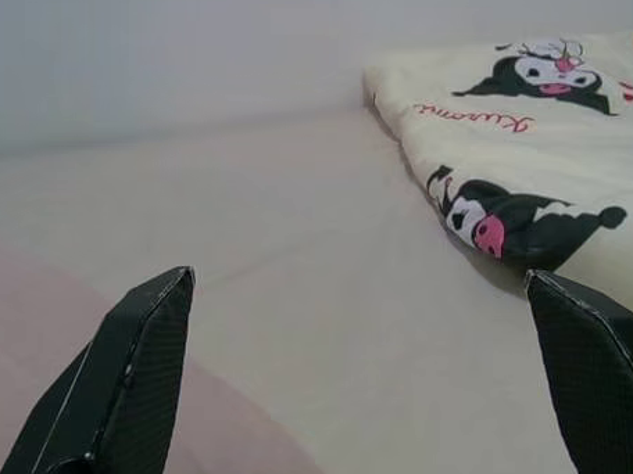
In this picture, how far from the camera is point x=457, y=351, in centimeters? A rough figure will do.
From where the picture was taken, point x=457, y=351 is about 44 cm away.
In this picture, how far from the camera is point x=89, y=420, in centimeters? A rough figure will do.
From where the picture was taken, point x=89, y=420 is about 7 cm away.
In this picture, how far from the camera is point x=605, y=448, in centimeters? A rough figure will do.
From where the picture was taken, point x=605, y=448 is about 8 cm away.
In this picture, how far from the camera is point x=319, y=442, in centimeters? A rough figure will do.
From where the picture was taken, point x=319, y=442 is about 37 cm away.
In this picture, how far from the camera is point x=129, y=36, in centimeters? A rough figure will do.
From where the picture was taken, point x=129, y=36 is about 85 cm away.
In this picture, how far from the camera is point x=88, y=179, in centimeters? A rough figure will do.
From where the picture was taken, point x=88, y=179 is about 78 cm away.
